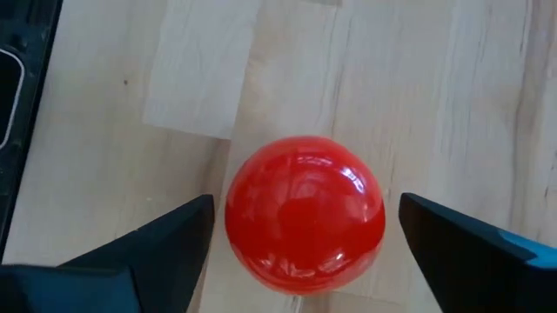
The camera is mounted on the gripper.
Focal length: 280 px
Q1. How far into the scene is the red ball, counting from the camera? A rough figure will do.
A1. Approximately 83mm.

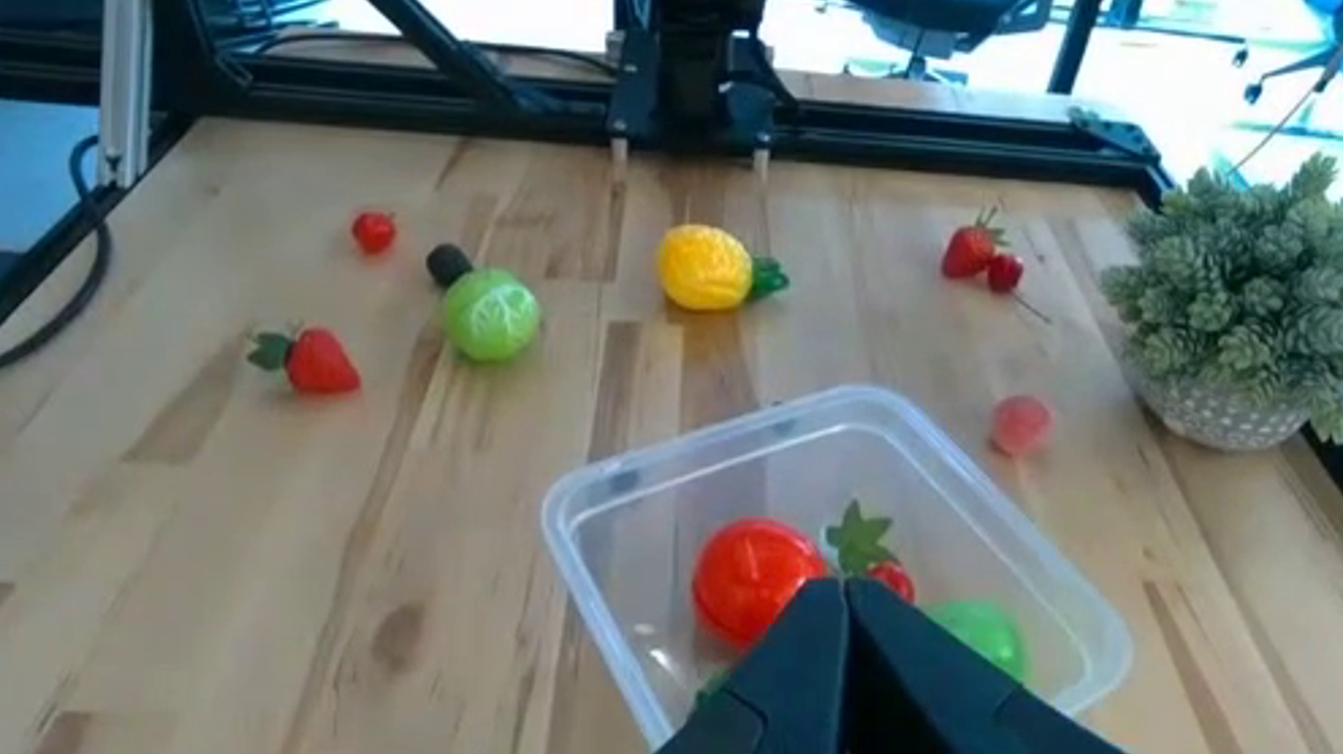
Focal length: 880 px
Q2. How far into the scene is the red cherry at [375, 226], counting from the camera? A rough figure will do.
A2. Approximately 541mm.

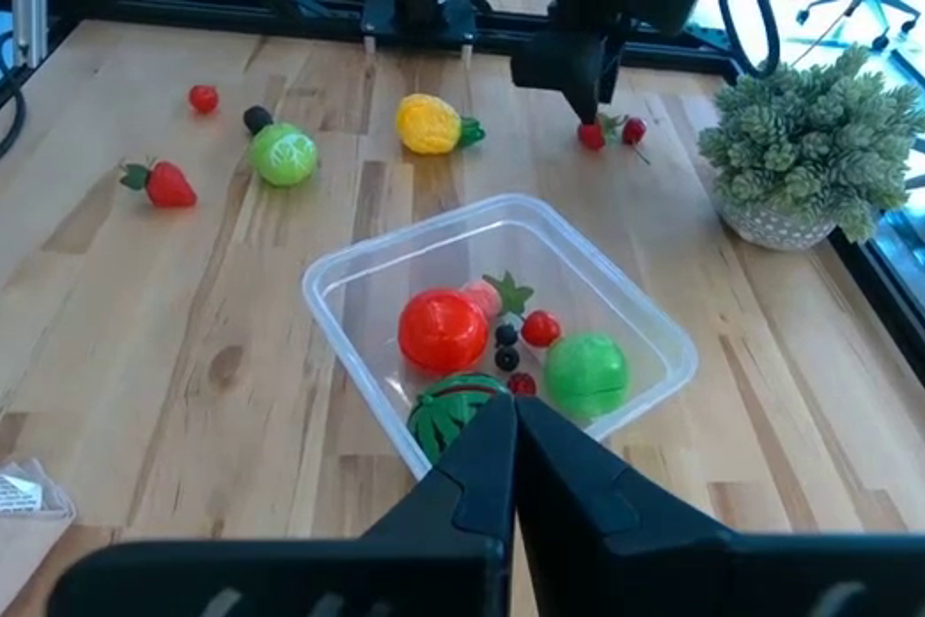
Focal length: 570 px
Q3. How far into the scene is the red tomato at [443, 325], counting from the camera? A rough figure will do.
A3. Approximately 328mm.

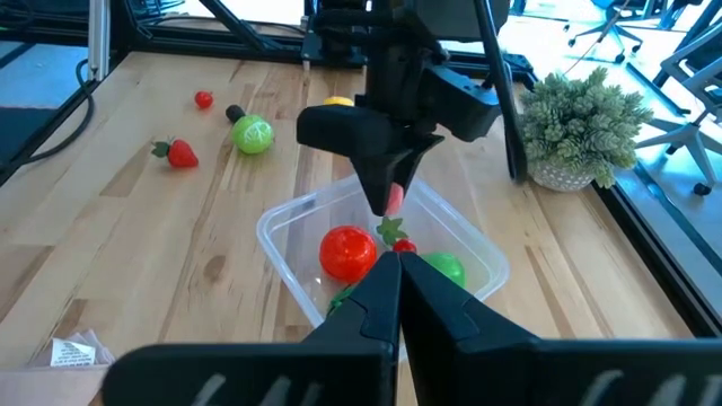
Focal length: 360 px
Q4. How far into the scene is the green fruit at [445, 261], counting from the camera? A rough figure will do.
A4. Approximately 320mm.

